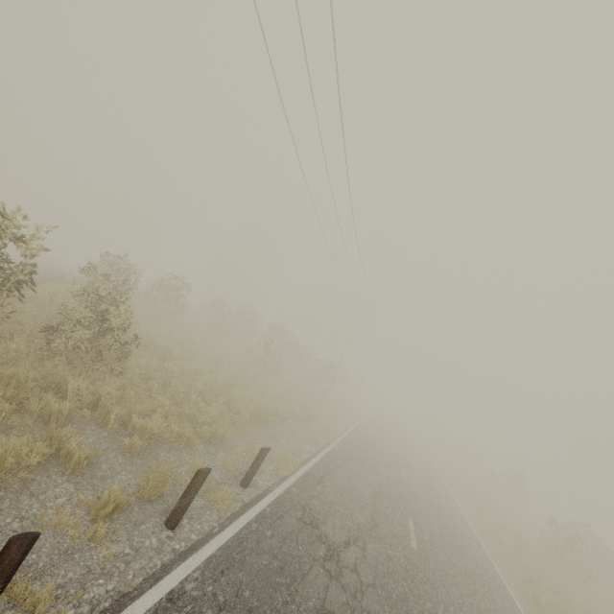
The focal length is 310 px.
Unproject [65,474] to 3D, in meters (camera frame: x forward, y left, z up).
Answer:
(4.59, 3.61, -2.51)

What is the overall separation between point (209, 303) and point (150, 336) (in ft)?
54.4

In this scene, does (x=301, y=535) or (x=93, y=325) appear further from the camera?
(x=93, y=325)

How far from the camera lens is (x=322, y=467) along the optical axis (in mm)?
10633

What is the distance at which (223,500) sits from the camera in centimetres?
604

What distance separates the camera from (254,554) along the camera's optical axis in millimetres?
5043

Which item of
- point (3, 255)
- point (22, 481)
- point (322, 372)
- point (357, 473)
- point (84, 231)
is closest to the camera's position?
point (22, 481)

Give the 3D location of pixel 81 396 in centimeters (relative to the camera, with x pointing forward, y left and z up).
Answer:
(696, 512, -203)

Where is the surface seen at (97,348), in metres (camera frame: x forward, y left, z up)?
(7.96, 5.43, -1.08)

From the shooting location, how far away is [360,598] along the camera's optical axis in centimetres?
541

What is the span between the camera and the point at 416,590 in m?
6.64

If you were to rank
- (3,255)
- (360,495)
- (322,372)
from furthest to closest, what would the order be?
(322,372) → (360,495) → (3,255)

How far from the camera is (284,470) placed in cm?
886

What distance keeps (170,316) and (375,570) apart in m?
17.5

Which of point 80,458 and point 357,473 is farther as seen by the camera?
point 357,473

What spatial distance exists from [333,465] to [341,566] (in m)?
5.52

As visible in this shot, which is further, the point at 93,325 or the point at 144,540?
the point at 93,325

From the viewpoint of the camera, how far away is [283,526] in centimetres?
621

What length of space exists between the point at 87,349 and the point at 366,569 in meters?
8.10
